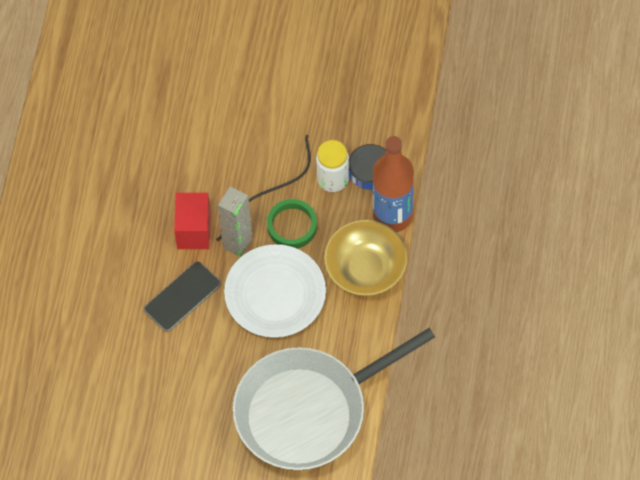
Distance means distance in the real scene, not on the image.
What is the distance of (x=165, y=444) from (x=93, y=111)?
712mm

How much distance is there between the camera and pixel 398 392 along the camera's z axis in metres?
6.005

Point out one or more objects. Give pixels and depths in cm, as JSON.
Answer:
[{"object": "plate", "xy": [275, 290], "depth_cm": 512.3}, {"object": "box", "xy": [235, 221], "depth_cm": 501.5}]

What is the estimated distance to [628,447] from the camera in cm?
594.0

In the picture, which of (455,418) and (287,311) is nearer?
(287,311)

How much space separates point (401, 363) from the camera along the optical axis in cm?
603.4

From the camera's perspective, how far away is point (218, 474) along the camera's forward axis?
497.4 cm

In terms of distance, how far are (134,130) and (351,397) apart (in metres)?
0.707

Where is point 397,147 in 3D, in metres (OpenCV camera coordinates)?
(0.140, -0.168, 4.913)

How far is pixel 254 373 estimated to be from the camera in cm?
502.1

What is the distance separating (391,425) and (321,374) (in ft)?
3.114

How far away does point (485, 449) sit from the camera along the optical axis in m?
5.945

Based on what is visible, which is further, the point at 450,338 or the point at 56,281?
the point at 450,338

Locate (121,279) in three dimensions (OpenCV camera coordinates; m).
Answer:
(-0.376, 0.075, 5.143)

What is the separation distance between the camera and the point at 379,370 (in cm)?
500.6

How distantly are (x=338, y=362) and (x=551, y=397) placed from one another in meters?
1.095

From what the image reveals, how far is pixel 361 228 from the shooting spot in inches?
202.63

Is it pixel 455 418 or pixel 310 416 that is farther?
pixel 455 418
